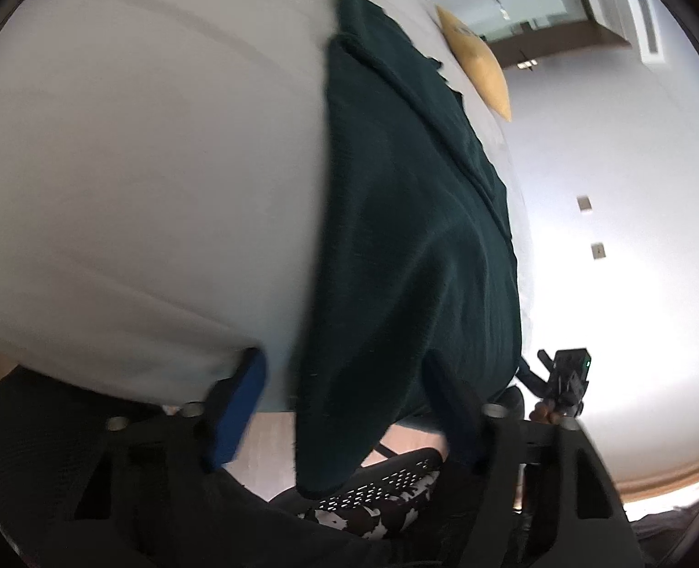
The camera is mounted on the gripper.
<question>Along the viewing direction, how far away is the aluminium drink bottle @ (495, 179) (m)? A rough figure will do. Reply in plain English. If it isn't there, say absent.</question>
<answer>absent</answer>
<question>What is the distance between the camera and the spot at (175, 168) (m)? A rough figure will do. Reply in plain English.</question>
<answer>Around 0.08 m.</answer>
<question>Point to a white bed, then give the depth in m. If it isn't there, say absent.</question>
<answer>(146, 168), 0.07 m</answer>
